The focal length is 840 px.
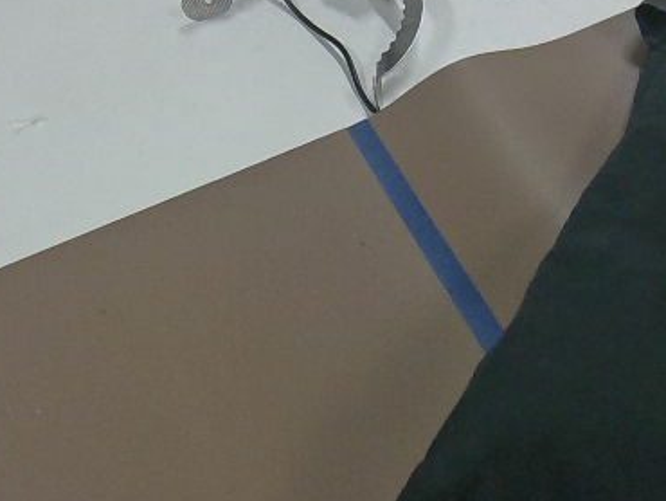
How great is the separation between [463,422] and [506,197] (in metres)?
0.104

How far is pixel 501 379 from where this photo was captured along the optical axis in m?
0.281

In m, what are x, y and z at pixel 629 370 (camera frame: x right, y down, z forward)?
(0.097, 0.039, 0.273)

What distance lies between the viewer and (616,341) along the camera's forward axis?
28.0 cm

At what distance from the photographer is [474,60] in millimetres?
377

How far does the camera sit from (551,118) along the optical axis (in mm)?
360

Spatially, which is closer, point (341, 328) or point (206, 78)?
point (341, 328)

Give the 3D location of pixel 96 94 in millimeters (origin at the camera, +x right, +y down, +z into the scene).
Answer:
(-155, -102, 552)

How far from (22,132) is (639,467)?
43.4 cm

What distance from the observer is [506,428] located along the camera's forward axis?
10.58 inches

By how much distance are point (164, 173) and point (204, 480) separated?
25.8 centimetres

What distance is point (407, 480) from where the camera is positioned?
0.920 feet

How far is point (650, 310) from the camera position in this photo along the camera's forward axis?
11.22 inches

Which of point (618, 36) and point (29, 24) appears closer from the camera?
point (618, 36)

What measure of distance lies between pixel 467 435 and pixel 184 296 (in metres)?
0.127

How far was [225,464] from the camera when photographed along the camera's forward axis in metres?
0.292

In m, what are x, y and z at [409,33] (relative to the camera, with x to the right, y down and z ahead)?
(0.047, -0.134, 0.524)

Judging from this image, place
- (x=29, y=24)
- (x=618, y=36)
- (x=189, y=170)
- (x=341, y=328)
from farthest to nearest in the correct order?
(x=29, y=24) → (x=189, y=170) → (x=618, y=36) → (x=341, y=328)

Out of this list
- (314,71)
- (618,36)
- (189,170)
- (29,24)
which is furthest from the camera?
(29,24)

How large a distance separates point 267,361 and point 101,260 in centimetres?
8.8

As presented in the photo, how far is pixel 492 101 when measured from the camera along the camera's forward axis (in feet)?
1.200

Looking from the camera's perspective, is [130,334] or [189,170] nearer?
[130,334]

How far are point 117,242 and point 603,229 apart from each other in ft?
0.638
